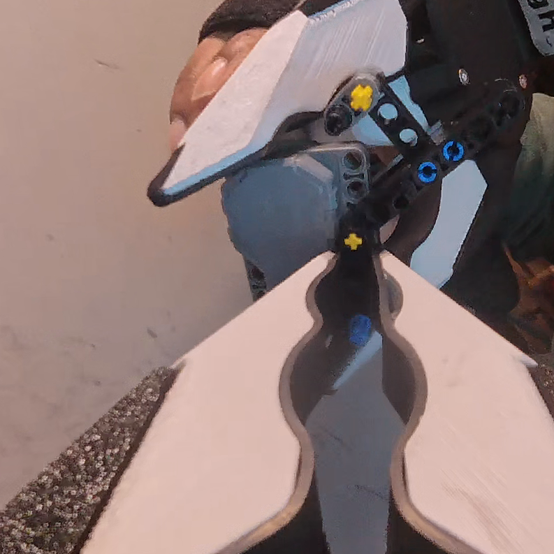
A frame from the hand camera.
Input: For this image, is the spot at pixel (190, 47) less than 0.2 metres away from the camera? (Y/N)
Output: N
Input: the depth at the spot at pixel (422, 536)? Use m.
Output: Around 0.066 metres
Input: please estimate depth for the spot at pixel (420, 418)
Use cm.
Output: Around 8.2 centimetres
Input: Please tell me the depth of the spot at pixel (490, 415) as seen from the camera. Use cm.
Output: Around 8.1 centimetres
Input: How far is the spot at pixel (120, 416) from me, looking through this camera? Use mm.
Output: Around 90 millimetres
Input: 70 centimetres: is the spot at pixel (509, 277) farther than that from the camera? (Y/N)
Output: N
